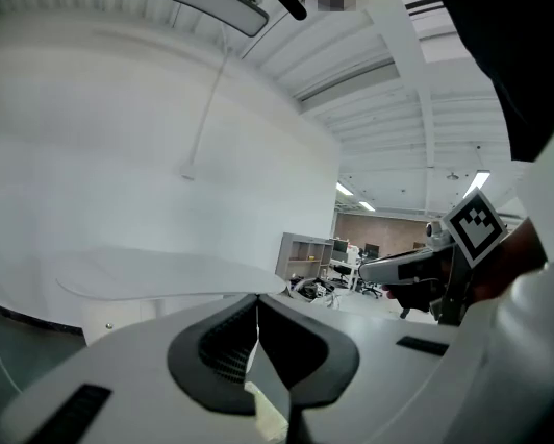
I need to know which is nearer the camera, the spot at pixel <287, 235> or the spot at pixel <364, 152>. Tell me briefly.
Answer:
The spot at pixel <287, 235> is closest.
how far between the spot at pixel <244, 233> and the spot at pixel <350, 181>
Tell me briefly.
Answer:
Around 3.12 m, point to point.
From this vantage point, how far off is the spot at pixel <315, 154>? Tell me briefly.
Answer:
Somewhere near 1.78 m.
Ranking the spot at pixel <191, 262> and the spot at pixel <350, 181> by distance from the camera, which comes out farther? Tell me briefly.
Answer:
The spot at pixel <350, 181> is further.
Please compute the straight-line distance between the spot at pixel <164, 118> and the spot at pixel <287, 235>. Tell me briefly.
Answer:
Roughly 1.41 m.
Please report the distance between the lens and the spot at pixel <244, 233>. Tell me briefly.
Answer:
The depth is 1.28 m.
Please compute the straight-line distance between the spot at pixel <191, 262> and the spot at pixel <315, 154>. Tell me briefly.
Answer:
About 1.71 m apart.
